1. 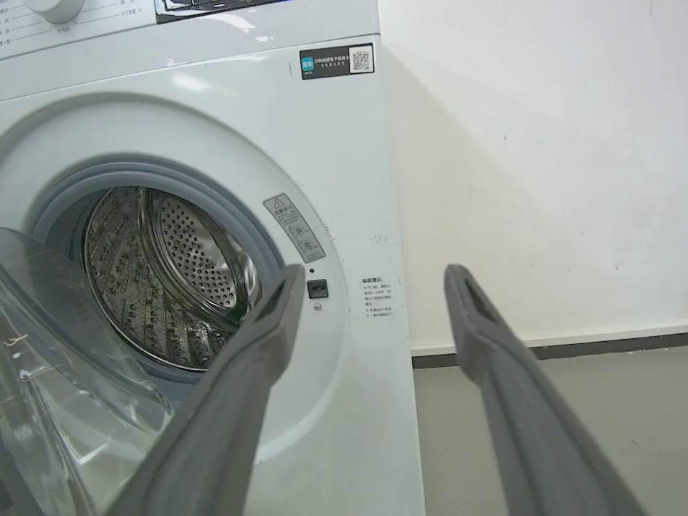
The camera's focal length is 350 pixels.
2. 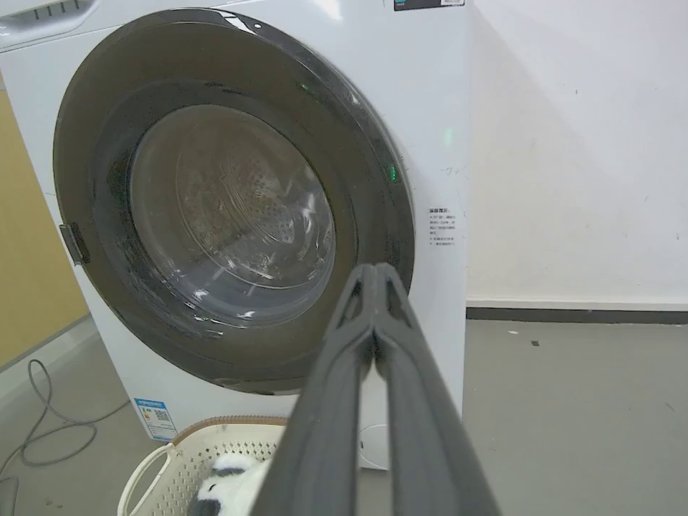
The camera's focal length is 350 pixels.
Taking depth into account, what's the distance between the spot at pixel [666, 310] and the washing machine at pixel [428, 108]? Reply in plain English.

I get 95.2 centimeters.

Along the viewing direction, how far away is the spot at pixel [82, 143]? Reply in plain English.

Depth: 45.1 centimeters.

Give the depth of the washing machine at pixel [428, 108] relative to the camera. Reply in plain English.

Depth: 36.0 centimeters.

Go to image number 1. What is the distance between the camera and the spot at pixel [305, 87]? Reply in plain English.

The depth is 32.8 centimeters.

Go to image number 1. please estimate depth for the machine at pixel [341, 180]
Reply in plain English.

34.7 centimeters, roughly.

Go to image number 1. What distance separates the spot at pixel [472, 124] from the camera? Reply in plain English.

The camera is 75.8 centimeters from the spot at pixel [472, 124].

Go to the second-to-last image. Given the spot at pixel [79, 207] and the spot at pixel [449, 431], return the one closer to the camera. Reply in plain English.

The spot at pixel [79, 207], I think.

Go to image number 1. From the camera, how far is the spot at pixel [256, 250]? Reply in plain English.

About 39.4 centimeters from the camera.

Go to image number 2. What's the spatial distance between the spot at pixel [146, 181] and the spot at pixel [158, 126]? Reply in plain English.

roughly 9.0 centimeters

